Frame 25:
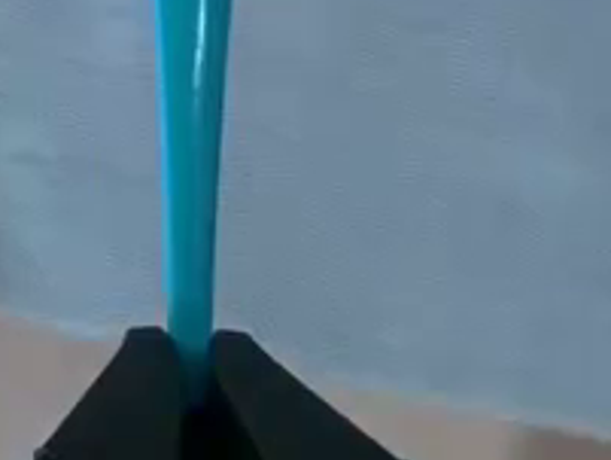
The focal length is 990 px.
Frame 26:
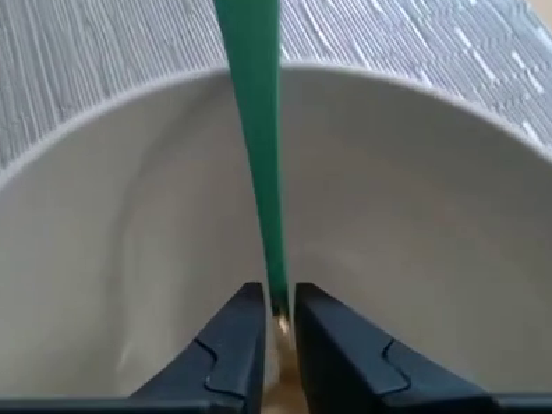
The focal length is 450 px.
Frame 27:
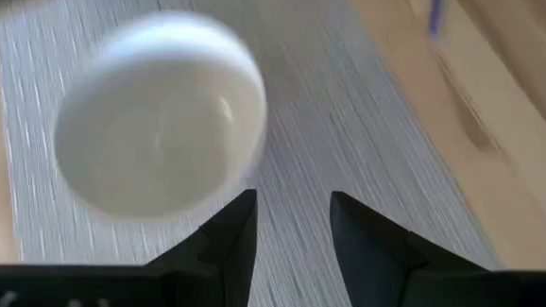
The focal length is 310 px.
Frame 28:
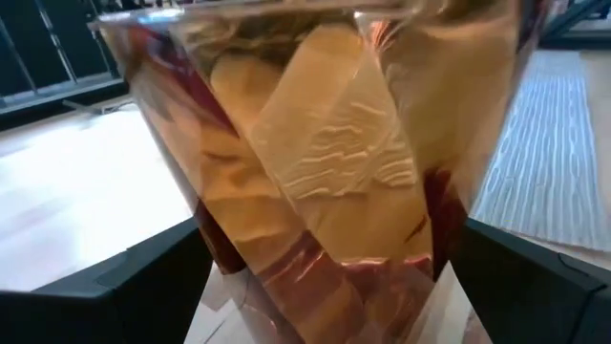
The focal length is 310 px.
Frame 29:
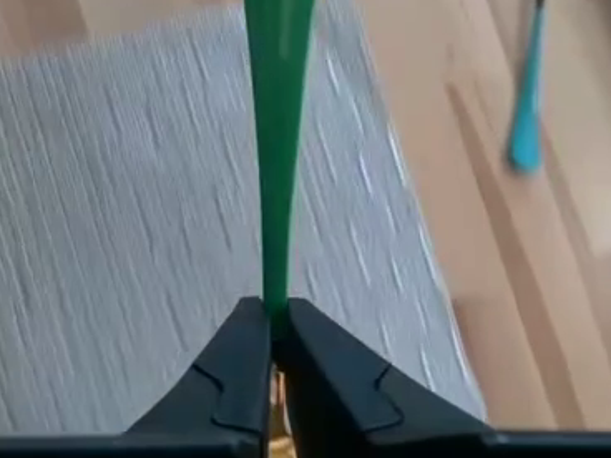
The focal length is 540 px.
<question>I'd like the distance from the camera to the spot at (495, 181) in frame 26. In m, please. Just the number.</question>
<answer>0.09</answer>
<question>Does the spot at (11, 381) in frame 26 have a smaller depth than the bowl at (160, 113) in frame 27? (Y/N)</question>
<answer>Y.</answer>
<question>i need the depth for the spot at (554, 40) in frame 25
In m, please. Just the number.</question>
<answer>0.21</answer>
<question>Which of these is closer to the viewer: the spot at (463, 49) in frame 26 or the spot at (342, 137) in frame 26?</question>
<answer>spot at (342, 137) in frame 26</answer>
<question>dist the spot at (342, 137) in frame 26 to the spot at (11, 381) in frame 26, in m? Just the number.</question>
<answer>0.09</answer>
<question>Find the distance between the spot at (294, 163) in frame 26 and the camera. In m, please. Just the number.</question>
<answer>0.10</answer>
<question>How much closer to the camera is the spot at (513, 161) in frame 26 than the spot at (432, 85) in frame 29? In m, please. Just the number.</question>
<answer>0.19</answer>
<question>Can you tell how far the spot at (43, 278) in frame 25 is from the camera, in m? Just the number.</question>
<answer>0.20</answer>
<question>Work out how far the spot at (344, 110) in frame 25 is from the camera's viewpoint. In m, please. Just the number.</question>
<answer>0.20</answer>
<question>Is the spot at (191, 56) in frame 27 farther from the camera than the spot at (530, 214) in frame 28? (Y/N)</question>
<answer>Y.</answer>
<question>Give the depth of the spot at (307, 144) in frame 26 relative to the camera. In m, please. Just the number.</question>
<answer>0.10</answer>
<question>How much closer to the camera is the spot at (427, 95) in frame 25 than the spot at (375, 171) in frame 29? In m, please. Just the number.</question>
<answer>0.06</answer>
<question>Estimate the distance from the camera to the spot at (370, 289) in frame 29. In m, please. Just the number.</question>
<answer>0.26</answer>
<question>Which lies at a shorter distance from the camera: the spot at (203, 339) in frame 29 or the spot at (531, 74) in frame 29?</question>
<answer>spot at (203, 339) in frame 29</answer>
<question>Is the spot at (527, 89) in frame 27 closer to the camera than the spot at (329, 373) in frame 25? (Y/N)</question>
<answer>N.</answer>
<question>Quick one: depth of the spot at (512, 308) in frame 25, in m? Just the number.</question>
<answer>0.22</answer>
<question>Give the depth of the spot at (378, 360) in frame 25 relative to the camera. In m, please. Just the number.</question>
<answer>0.21</answer>
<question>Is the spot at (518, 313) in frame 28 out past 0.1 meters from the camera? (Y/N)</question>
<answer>N.</answer>
